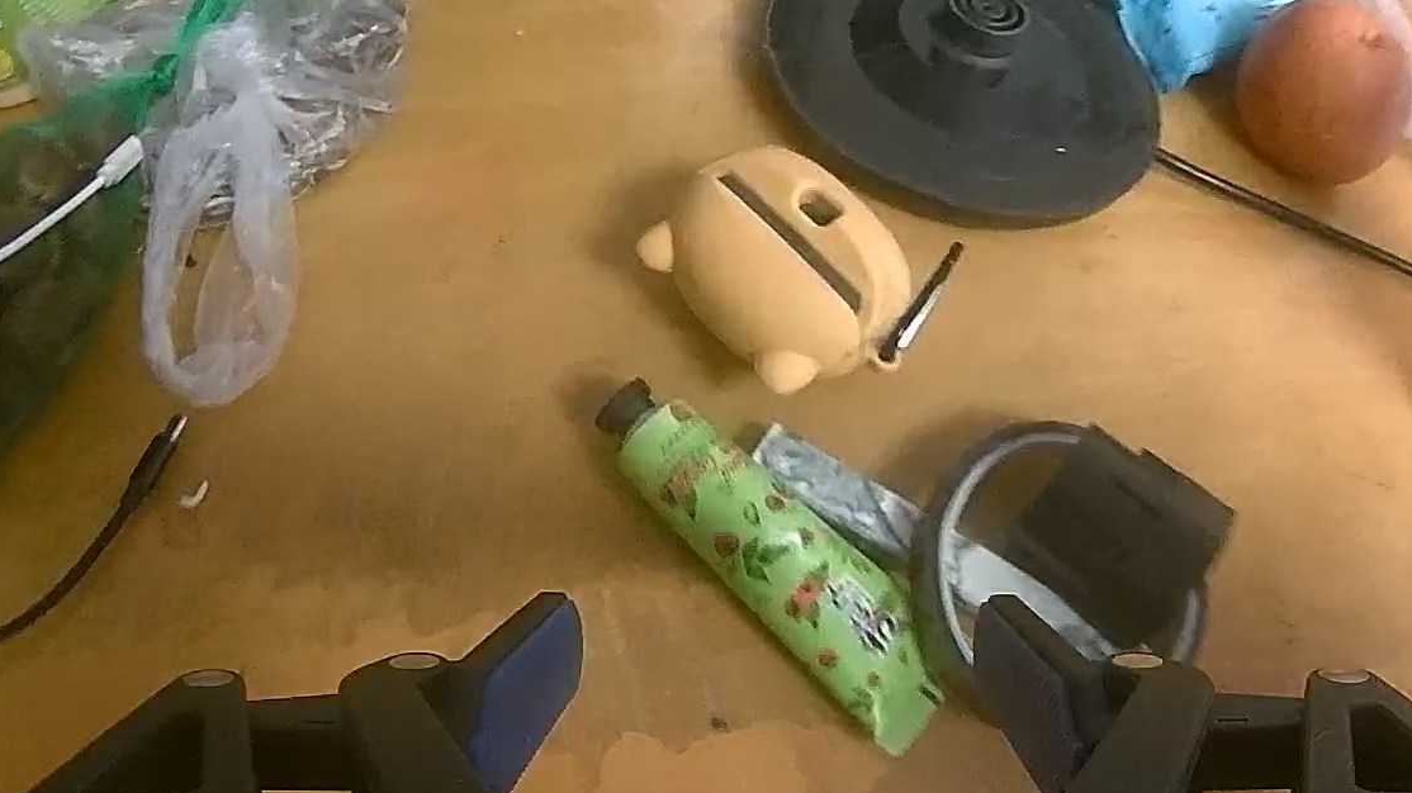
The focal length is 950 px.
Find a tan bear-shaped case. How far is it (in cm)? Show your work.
Location: (770, 248)
Edges: (694, 174), (884, 363)
Size in the image = √((884 − 694)² + (363 − 174)²) = 268 px
Actual size ≈ 7.1 cm
Distance from the camera = focal length × actual size / size in the image = 950 × 7.1 / 268 = 25.2 cm
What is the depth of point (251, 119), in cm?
25.6
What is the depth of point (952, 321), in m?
0.285
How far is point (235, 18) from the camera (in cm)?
25.7
